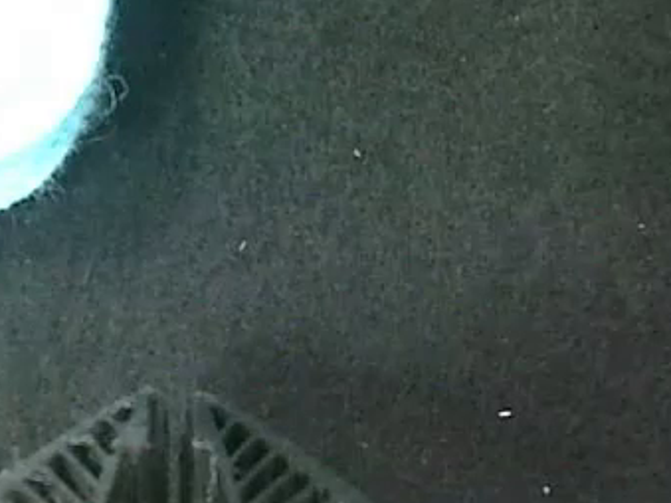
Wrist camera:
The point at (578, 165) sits 147 mm from the camera.
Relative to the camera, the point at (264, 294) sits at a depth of 142 mm.
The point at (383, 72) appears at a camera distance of 147 mm.
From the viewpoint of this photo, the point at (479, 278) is 144 mm away.
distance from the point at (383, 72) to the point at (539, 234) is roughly 36 mm
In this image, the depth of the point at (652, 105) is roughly 149 mm.
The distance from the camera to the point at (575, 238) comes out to 146 mm.
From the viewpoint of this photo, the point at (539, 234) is 145 mm away.
